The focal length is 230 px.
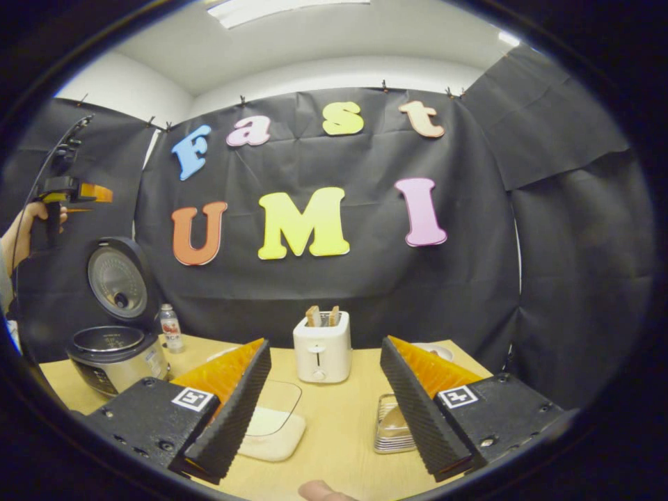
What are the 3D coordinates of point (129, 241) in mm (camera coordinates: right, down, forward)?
(-445, -27, 333)

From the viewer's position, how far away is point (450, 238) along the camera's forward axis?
799 mm

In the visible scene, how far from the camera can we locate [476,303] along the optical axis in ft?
2.469

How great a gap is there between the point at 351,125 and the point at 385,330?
1052mm

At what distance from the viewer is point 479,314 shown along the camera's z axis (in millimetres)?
745

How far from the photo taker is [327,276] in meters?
0.821

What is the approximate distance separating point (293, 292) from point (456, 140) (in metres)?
1.089

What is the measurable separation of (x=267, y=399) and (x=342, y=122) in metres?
1.246

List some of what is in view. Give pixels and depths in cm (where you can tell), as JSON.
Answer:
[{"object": "small ribbed clear container", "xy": [391, 424]}, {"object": "small bottle", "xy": [170, 327], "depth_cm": 53.3}, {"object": "wooden table", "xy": [339, 453]}, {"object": "white toaster", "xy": [323, 346], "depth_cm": 45.6}]

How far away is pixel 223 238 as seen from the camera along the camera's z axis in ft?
2.797

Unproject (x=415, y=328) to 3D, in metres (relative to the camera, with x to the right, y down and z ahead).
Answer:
(0.316, 0.338, 0.771)

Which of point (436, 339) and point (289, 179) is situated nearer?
point (436, 339)

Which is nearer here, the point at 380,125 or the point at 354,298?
the point at 354,298

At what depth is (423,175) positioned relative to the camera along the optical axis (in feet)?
2.772

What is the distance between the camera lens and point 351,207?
0.858 m

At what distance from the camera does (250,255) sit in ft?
2.762

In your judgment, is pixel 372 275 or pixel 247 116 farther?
pixel 247 116

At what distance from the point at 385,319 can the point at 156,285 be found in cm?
105.4
